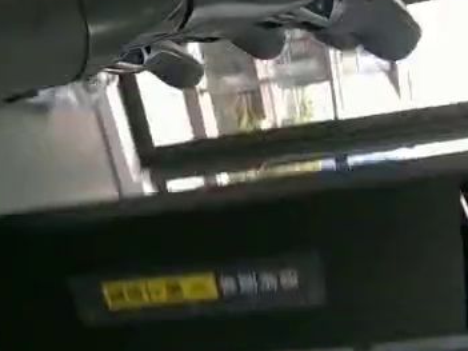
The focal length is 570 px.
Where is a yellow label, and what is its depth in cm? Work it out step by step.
Position in the image: (160, 291)
Edge pixels: (105, 296), (216, 287)
Size in pixels = sqrt((216 - 105)^2 + (296 - 287)^2) = 111 px
Physical size ≈ 9.6 cm
Depth = focal length * physical size / size in pixels = 570 * 9.6 / 111 = 49.3 cm
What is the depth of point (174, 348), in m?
0.492
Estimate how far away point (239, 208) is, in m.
0.430
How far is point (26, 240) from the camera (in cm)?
46.2
